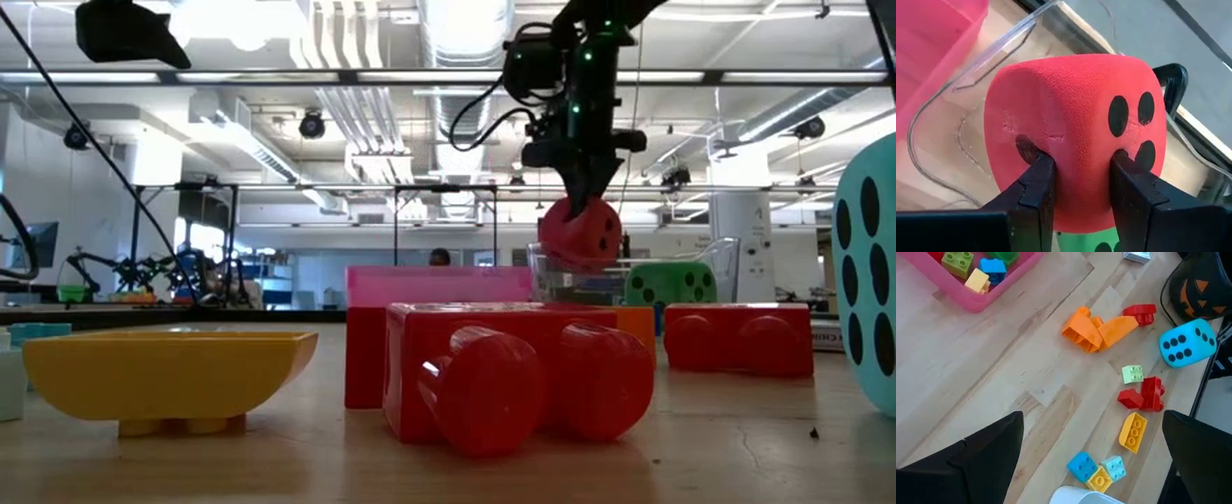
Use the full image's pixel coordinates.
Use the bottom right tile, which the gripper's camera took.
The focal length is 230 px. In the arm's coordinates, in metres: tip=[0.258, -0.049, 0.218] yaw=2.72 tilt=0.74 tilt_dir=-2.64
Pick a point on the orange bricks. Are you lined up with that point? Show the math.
Orange bricks: pixel (1097, 330)
Where the gripper would land if lowered vertically: (1000, 426)
Error right in the picture ≈ 0.142 m
Error up in the picture ≈ 0.161 m
Picture right, in the arm's axes = (cos(yaw), sin(yaw)) = (cos(2.72), sin(2.72)) = (-0.912, 0.409)
Picture up, in the arm's axes = (-sin(yaw), cos(yaw)) = (-0.409, -0.912)
Move = error right × picture right + error up × picture up = 0.142 × (-0.912, 0.409) + 0.161 × (-0.409, -0.912) = (-0.195, -0.089) m
New position = tip + move = (0.258, -0.049) + (-0.195, -0.089) = (0.063, -0.138) m
Length of the move = √((-0.195)² + (-0.089)²) = 0.214 m
Lined up (within 0.02 m)? 0.214 ≥ 0.02, so no
